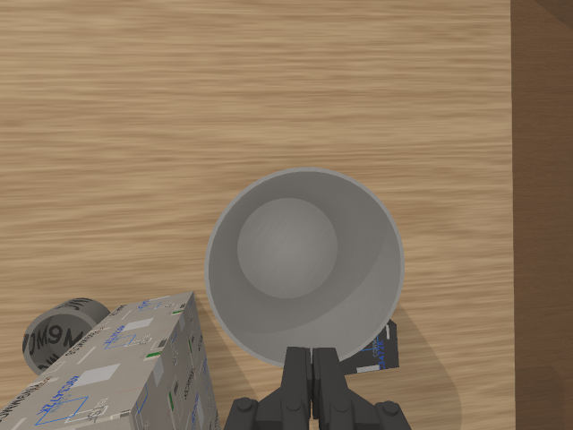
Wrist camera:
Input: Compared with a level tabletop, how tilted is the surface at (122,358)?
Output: approx. 90 deg
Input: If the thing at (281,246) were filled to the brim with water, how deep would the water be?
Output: approx. 8 centimeters
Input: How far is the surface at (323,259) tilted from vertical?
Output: approx. 90 deg
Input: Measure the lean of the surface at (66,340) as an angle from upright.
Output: approx. 90 deg
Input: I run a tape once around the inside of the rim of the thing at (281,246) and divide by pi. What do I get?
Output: approx. 10 centimeters
